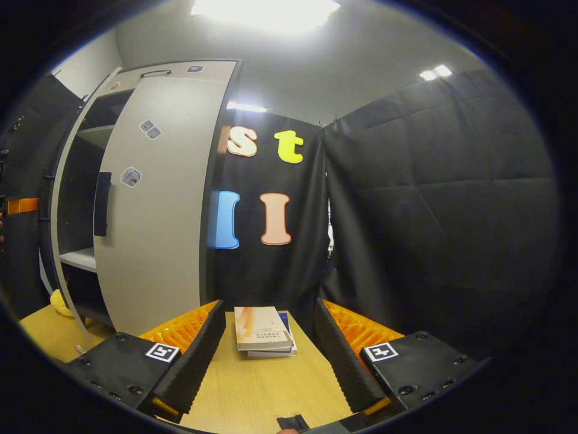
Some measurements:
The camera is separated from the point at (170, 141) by 31.9 cm.
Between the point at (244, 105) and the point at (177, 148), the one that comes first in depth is the point at (177, 148).
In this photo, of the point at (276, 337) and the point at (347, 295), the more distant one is the point at (347, 295).
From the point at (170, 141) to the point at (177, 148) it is 2.7 cm.
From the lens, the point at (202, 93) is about 33.9 cm away.
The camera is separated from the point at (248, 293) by 92.9 cm.
